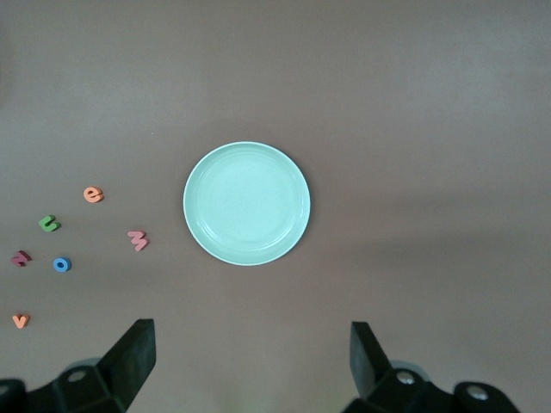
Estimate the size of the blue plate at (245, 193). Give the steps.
Physical size ≈ 19.8 cm
Opposite edges: (183, 203), (309, 203)
Apparent size = 309 - 183 = 126 px
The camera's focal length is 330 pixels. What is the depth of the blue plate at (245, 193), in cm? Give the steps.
Distance = focal length × physical size / apparent size = 330 × 19.8 / 126 = 51.9 cm
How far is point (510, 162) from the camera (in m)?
0.527
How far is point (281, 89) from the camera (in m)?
0.508
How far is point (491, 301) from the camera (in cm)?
57.7
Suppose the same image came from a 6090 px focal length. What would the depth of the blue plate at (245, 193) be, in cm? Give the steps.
Distance = focal length × physical size / apparent size = 6090 × 19.8 / 126 = 957.0 cm
